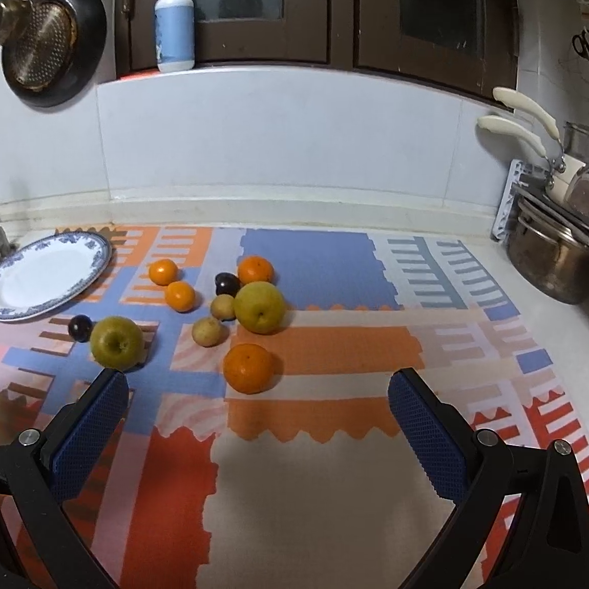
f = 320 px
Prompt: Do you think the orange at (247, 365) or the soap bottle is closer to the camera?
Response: The orange

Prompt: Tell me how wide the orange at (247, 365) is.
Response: 3.9 cm

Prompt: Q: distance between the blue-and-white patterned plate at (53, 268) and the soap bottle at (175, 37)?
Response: 38.5 cm

